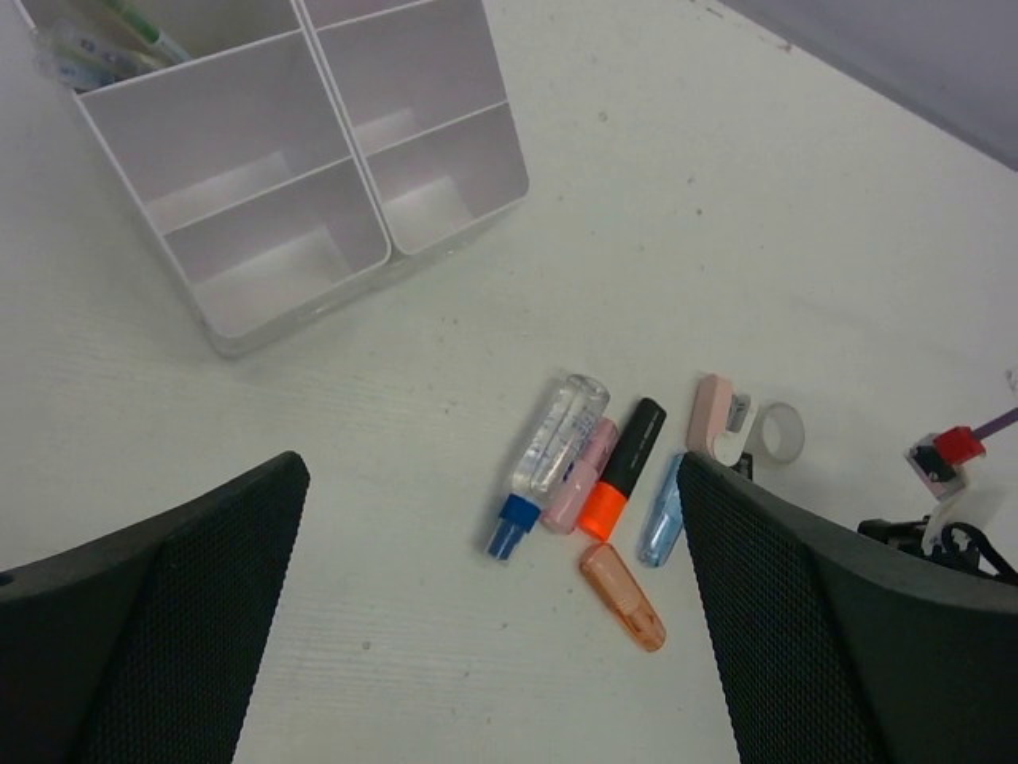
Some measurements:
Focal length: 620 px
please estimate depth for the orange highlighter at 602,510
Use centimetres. It's roughly 41.3 cm from the lens.
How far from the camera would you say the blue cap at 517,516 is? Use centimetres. About 37.8 cm.
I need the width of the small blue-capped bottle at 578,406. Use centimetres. I'd estimate 2.9 cm.
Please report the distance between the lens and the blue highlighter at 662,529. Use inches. 17.1 in, roughly.
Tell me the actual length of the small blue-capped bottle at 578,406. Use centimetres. Maybe 12.8 cm.
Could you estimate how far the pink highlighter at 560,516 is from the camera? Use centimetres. Estimated at 40.1 cm.
